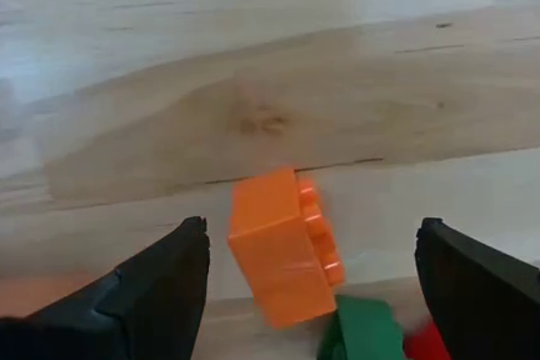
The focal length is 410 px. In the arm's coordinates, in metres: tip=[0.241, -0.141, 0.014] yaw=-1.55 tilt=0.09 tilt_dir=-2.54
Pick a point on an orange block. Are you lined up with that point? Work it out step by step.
Orange block: at (283, 248)
Going straight down, the gripper lands at: (314, 235)
Gap right in the picture ≈ -0.009 m
Gap up in the picture ≈ 0.003 m
Picture right, in the arm's axes = (cos(yaw), sin(yaw)) = (cos(-1.55), sin(-1.55)) = (0.021, -1.000)
Picture up, in the arm's axes = (-sin(yaw), cos(yaw)) = (1.000, 0.021)
Move = gap right × picture right + gap up × picture up = -0.009 × (0.021, -1.000) + 0.003 × (1.000, 0.021) = (0.003, 0.009) m
Goal = tip + move = (0.241, -0.141) + (0.003, 0.009) = (0.244, -0.132) m
Distance to move = √(0.003² + 0.009²) = 0.009 m
Lined up (within 0.02 m)? 0.009 < 0.02, so yes
